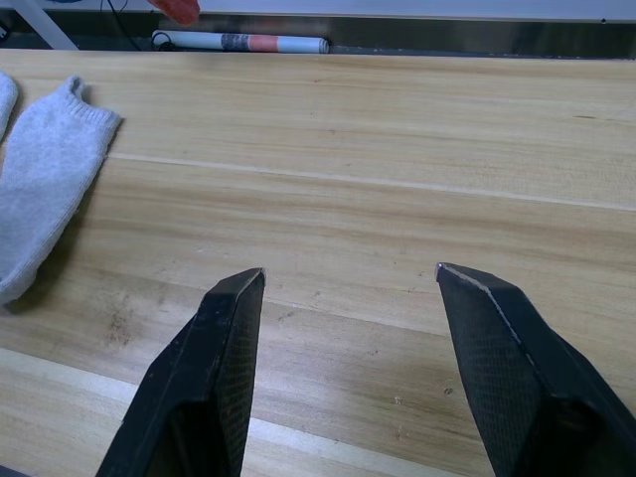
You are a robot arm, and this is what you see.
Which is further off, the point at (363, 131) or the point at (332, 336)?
The point at (363, 131) is further away.
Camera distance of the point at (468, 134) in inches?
Somewhere near 8.9 inches.
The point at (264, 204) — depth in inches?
About 9.1 inches from the camera.
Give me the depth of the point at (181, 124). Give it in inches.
Somewhere near 10.9 inches.
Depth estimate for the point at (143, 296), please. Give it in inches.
About 8.6 inches.
